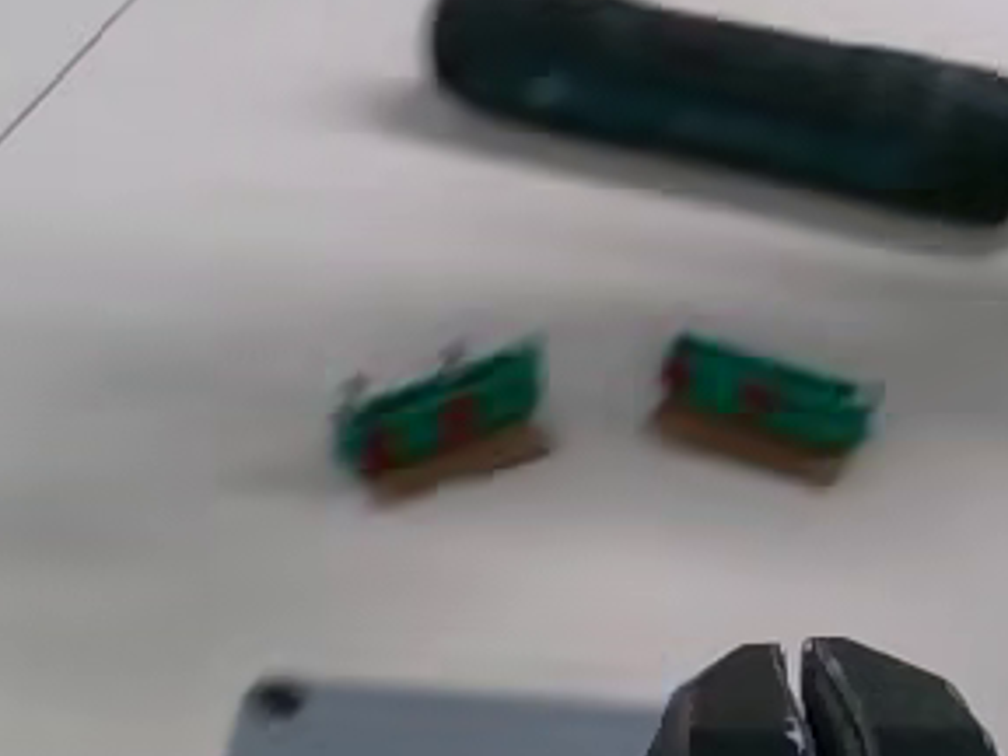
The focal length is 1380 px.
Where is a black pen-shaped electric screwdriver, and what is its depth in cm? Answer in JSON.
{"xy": [936, 141], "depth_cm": 35.3}
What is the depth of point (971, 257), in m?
0.377
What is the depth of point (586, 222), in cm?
37.1
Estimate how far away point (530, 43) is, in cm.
36.9
